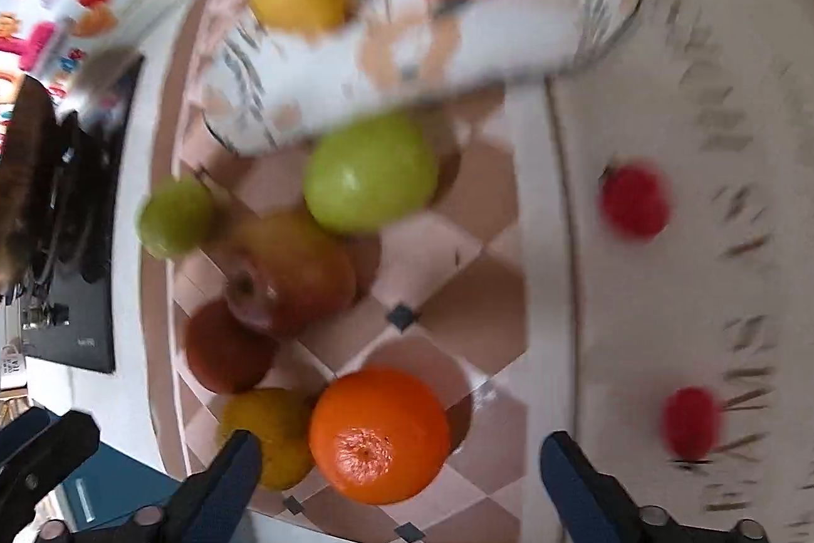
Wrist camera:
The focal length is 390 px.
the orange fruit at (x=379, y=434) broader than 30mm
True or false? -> true
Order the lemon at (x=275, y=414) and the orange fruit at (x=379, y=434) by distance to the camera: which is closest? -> the orange fruit
